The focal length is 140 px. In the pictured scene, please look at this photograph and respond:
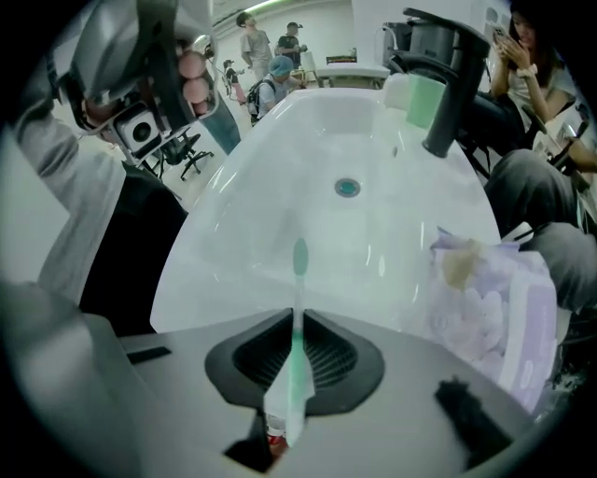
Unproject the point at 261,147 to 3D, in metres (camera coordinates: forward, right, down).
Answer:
(0.236, -0.073, -0.179)

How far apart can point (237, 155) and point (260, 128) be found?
0.094 metres

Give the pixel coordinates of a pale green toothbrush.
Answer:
(297,307)

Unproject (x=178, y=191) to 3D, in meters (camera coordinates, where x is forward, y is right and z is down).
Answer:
(1.646, -1.797, -0.723)

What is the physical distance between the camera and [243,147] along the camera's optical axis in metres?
0.228

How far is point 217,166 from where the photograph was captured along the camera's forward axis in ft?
5.692

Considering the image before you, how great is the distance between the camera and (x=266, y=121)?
258 millimetres

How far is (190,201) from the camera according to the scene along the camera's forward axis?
1549mm

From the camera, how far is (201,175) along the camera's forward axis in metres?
1.720

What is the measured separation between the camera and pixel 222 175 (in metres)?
0.210

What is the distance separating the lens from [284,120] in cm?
26.6

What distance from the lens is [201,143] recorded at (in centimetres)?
200.9
